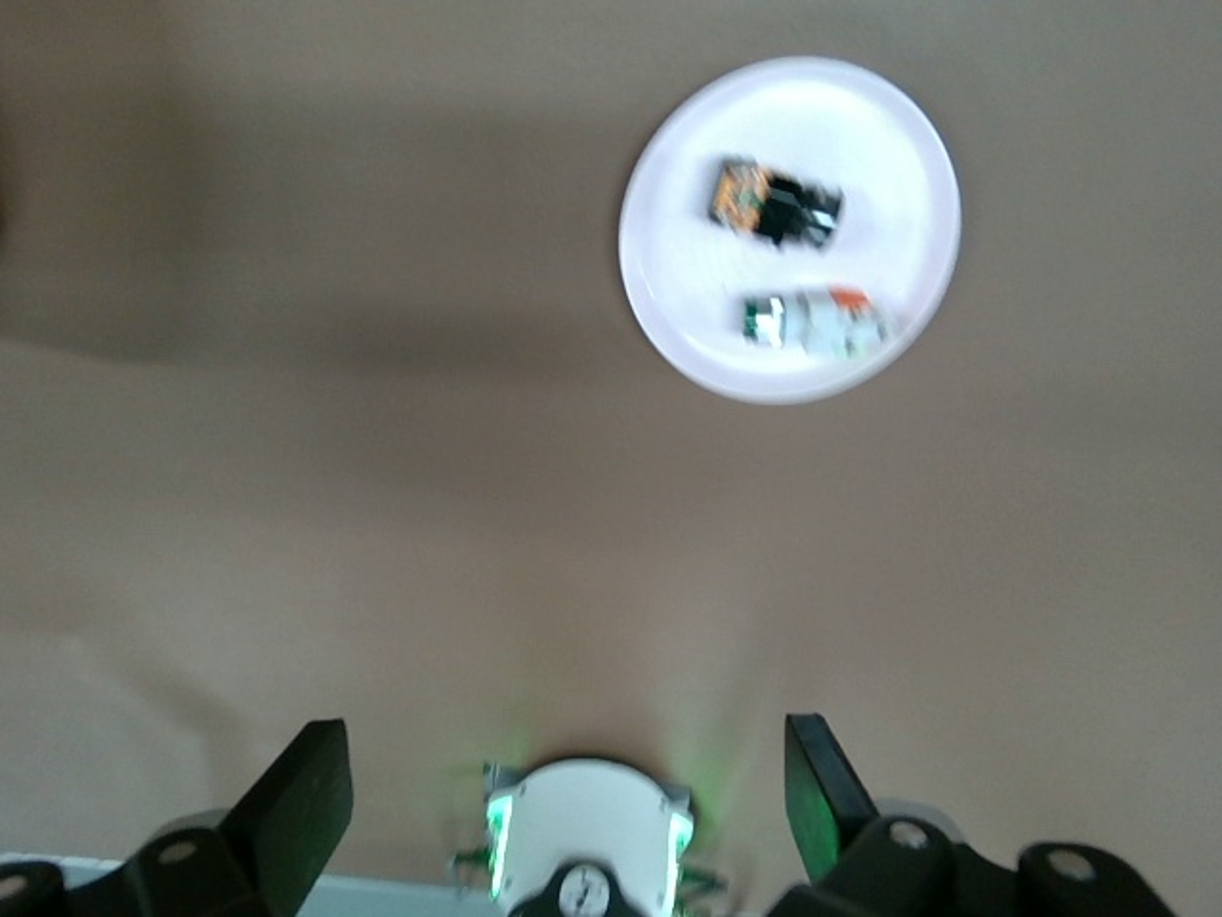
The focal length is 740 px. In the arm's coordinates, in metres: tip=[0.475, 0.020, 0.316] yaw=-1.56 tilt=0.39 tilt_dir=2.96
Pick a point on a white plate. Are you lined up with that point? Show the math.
White plate: pixel (821, 119)
Going straight down, the gripper lands at: (631, 307)
Gap right in the image ≈ 0.098 m
Gap up in the image ≈ 0.104 m
Image right, in the arm's axes = (cos(yaw), sin(yaw)) = (cos(-1.56), sin(-1.56)) = (0.011, -1.000)
Image up, in the arm's axes = (-sin(yaw), cos(yaw)) = (1.000, 0.011)
Move = gap right · image right + gap up · image up = 0.098 · (0.011, -1.000) + 0.104 · (1.000, 0.011) = (0.105, -0.097) m
Target = tip + move = (0.475, 0.020) + (0.105, -0.097) = (0.580, -0.077) m
Length of the move = √(0.105² + (-0.097)²) = 0.143 m
Lined up (within 0.02 m)? 0.143 ≥ 0.02, so no
